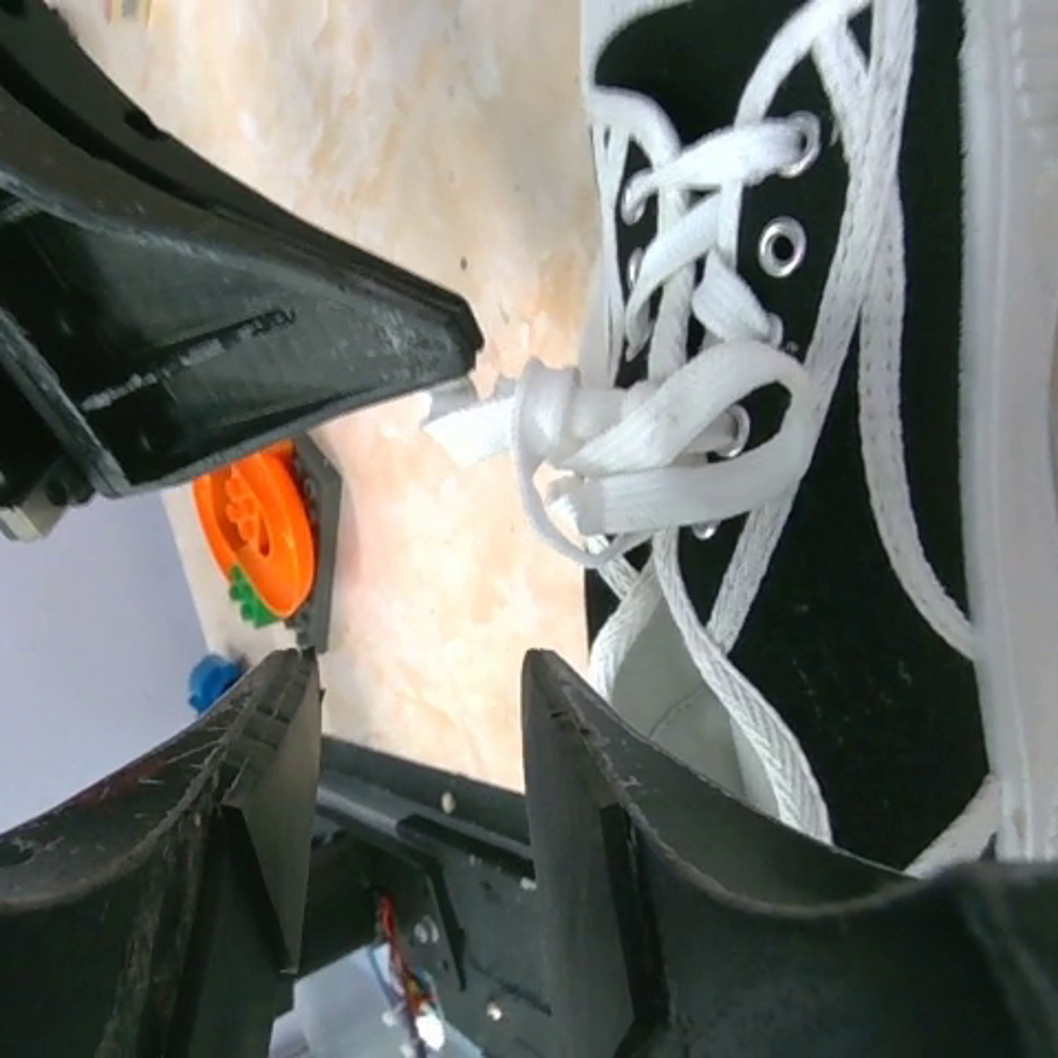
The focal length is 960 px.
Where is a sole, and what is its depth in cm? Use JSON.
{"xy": [1032, 153], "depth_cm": 14.3}
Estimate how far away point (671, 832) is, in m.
0.08
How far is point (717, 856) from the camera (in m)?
0.07
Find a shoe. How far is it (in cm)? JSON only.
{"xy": [785, 439], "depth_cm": 14.7}
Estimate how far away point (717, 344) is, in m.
0.15
